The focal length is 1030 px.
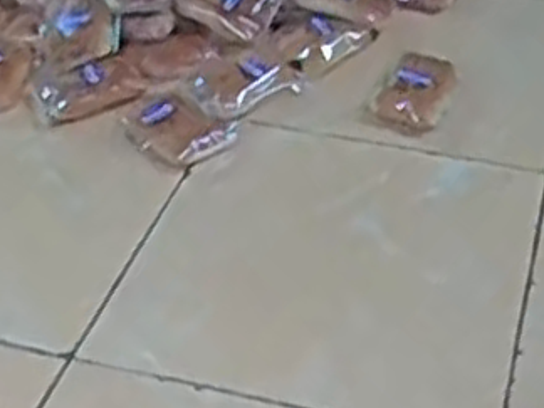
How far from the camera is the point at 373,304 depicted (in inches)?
41.95

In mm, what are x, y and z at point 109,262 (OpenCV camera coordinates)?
(-163, 60, 1067)

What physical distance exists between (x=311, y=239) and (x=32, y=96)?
42.7cm

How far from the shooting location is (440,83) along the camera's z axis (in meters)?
1.273

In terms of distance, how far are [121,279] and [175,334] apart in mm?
82

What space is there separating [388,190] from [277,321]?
0.224 m

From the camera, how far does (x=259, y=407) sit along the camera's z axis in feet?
3.099

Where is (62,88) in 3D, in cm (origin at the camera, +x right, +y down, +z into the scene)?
(-25.8, -14.4, 131.4)

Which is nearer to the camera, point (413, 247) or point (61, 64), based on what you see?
point (413, 247)

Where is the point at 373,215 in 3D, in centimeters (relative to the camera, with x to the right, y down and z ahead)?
(11.4, 1.3, 114.1)

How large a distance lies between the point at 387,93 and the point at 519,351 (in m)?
0.417

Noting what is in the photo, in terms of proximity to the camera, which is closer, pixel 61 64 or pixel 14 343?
pixel 14 343

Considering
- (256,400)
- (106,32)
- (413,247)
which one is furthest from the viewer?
(106,32)

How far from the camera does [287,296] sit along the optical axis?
105.8cm

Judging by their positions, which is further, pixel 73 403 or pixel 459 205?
pixel 459 205

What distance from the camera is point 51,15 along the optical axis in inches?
54.93

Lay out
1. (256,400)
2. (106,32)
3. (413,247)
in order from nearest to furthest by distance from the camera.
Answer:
(256,400), (413,247), (106,32)

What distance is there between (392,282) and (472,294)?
0.281 ft

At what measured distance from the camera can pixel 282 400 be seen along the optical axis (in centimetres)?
95.5

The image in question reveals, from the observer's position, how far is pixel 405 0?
4.733 ft

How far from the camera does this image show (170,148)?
121.8 cm

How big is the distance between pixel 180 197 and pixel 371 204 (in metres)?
0.213

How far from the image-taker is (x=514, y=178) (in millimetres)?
1155
